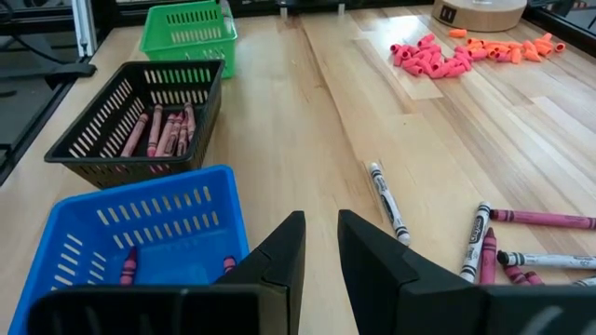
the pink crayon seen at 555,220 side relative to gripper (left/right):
right
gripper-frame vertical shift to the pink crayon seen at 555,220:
6.3cm down
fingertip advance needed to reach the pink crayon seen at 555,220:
10.9cm
